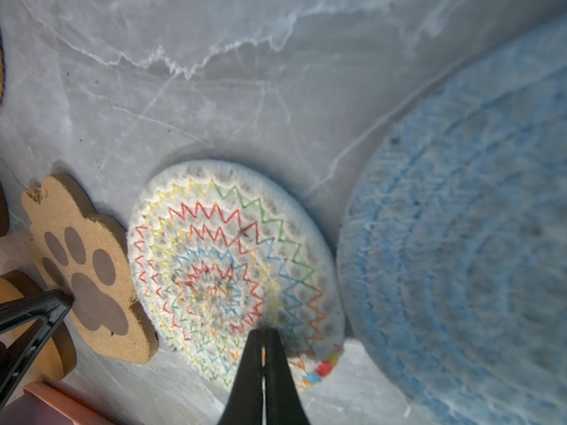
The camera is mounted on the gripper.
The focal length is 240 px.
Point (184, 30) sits 3 in from the camera.
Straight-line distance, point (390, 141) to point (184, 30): 3 in.
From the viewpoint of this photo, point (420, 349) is 3 in away.
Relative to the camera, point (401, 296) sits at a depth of 3 in.
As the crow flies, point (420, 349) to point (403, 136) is 2 in.
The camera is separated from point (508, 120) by 2 in.
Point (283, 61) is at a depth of 3 in.
